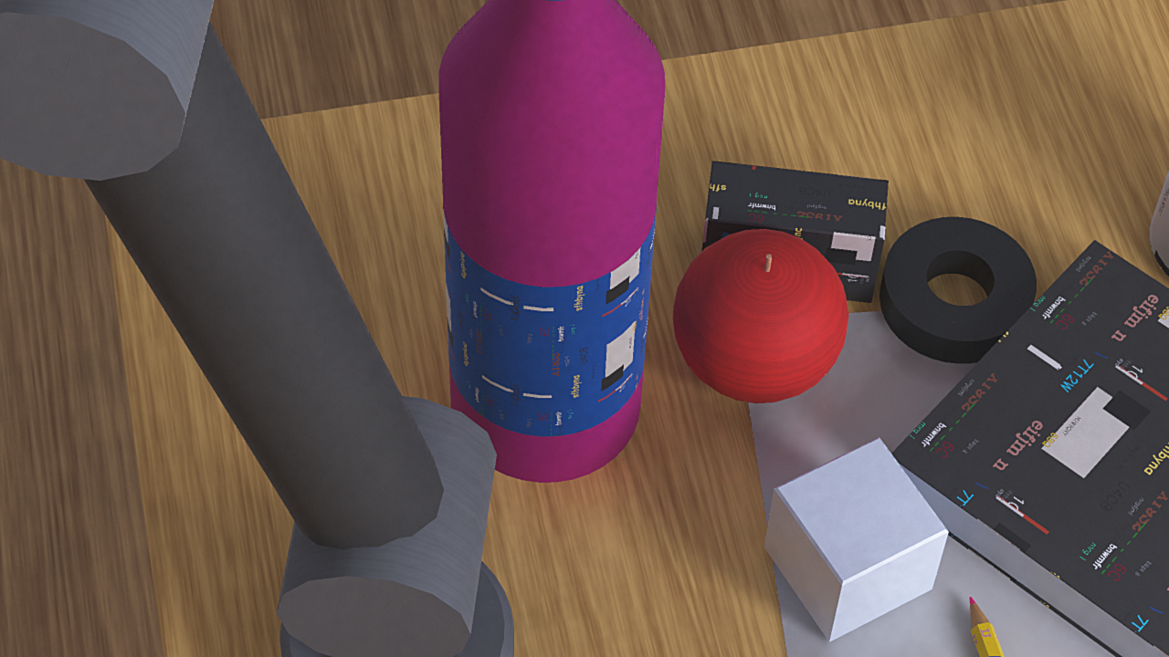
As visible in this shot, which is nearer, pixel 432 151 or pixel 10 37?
pixel 10 37

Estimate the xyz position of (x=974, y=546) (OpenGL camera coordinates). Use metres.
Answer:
(0.174, -0.097, -1.136)

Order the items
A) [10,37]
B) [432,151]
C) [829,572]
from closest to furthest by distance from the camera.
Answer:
[10,37] → [829,572] → [432,151]

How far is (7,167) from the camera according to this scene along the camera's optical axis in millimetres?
2242

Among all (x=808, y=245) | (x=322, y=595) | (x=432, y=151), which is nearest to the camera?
(x=322, y=595)

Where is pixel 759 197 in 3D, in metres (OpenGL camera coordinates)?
(0.081, 0.061, -1.182)

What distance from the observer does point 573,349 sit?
1.066 meters

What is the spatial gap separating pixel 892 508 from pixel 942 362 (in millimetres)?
129

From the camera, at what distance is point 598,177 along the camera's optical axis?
3.191ft

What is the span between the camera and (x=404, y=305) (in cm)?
120.7

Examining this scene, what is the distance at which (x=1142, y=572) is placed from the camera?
1103 millimetres

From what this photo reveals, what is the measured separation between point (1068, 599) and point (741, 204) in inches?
9.21

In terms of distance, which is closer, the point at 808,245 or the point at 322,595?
the point at 322,595

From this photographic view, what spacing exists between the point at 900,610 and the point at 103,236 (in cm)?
123.2

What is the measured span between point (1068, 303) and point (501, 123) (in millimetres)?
346

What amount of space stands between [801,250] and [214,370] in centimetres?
35.7

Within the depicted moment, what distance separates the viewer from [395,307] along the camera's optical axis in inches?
47.49

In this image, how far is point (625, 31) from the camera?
960 mm

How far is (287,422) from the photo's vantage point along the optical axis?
2.918 feet

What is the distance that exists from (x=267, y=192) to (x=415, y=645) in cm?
24.8

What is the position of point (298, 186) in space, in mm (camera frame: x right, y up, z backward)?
(-140, 69, -1245)

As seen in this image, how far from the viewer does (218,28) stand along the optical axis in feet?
7.665

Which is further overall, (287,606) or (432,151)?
(432,151)
